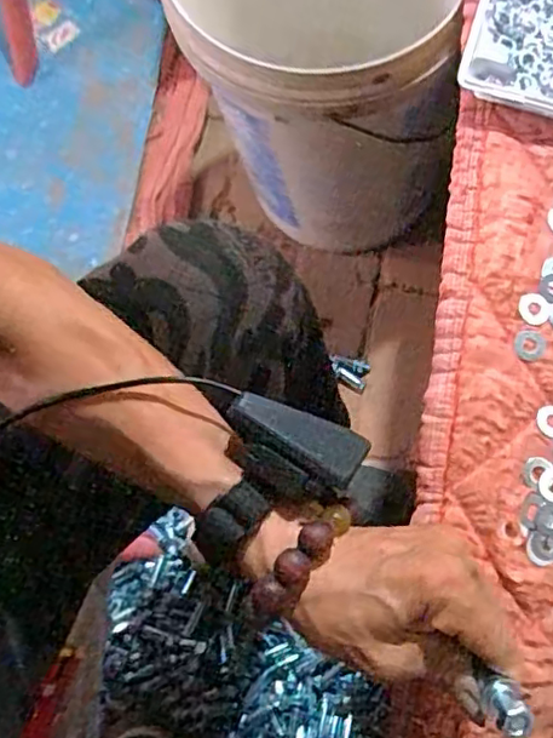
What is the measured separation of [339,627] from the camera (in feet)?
1.05

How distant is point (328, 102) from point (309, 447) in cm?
42.3

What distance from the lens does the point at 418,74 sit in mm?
679

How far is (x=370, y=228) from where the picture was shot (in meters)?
0.91

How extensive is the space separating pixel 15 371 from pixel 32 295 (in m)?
0.04

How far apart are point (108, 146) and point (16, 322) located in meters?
0.78

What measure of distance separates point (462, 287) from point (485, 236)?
4.1cm

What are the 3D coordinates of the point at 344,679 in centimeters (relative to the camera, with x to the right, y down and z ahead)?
(8.3, 36.1, 76.8)

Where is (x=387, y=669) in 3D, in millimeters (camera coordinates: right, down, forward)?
(55, 146, 316)

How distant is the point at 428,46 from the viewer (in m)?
0.64

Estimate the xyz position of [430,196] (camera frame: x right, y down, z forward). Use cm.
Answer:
(20.2, -21.7, 85.5)

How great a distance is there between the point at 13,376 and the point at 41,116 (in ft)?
2.65

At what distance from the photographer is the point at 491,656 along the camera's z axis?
1.020 ft

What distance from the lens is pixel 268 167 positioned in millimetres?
826

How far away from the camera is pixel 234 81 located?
676 millimetres

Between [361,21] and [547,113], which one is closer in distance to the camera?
[547,113]

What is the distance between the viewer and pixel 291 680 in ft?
2.52

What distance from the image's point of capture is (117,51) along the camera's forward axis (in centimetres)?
112.9

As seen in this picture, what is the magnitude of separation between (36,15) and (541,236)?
35.35 inches
